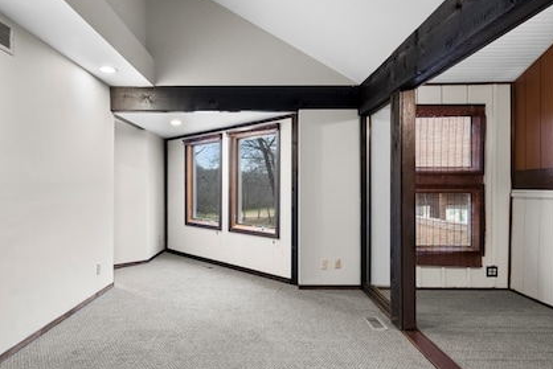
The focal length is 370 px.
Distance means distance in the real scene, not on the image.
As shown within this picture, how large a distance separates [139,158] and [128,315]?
2549 mm

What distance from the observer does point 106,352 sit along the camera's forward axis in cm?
251

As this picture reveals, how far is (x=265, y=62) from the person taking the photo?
13.2 ft

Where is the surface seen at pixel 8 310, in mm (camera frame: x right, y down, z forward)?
(-1824, 853, 2374)

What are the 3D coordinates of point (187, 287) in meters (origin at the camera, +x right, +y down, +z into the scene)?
(-1.03, 1.17, 4.10)

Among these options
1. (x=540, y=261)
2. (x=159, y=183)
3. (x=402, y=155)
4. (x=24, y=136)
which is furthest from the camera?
(x=159, y=183)

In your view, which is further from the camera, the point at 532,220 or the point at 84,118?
the point at 532,220

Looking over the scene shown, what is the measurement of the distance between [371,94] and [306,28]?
0.90 meters

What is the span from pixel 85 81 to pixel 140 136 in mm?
1803

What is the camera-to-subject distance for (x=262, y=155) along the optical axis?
4868 mm

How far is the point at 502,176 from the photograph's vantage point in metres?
4.23

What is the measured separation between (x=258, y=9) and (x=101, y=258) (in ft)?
9.94

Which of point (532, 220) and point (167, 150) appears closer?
point (532, 220)

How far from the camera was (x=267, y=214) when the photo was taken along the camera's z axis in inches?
190

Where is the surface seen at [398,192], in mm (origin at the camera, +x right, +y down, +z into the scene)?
(983, 63, 3063)

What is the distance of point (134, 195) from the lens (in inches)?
200

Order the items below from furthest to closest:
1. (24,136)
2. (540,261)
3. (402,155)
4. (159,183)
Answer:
(159,183)
(540,261)
(402,155)
(24,136)

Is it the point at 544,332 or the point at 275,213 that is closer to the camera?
the point at 544,332

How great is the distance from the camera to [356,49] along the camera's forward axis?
10.9ft

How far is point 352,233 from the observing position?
4137 millimetres

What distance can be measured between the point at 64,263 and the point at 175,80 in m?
2.16

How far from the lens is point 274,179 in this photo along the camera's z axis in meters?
4.67

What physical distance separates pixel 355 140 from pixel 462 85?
52.3 inches
